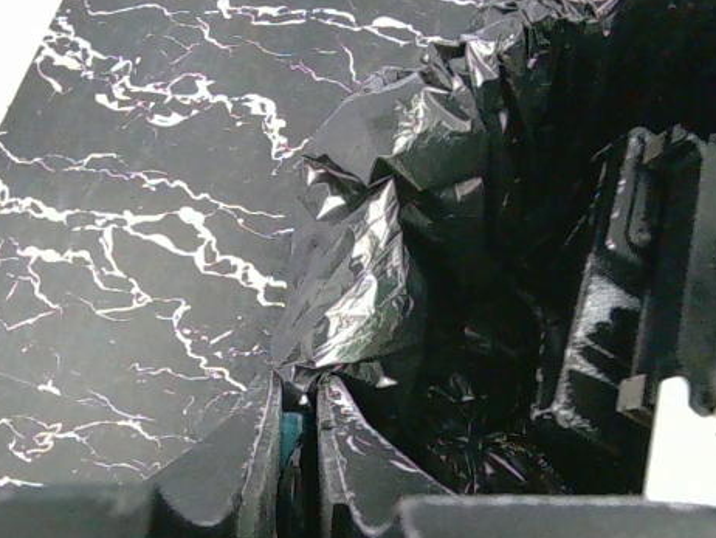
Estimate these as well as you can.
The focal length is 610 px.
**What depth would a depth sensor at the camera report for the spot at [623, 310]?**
approximately 16.6 cm

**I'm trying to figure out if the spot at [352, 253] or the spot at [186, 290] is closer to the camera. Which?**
the spot at [352, 253]

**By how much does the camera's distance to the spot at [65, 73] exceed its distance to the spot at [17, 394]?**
approximately 9.1 cm

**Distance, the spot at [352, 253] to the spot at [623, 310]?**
approximately 7.8 cm

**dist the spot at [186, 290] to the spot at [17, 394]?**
approximately 14.1 cm

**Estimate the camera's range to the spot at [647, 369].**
approximately 14.6 cm

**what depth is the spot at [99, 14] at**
approximately 51.5 cm

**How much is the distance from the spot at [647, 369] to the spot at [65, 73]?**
approximately 50.4 cm

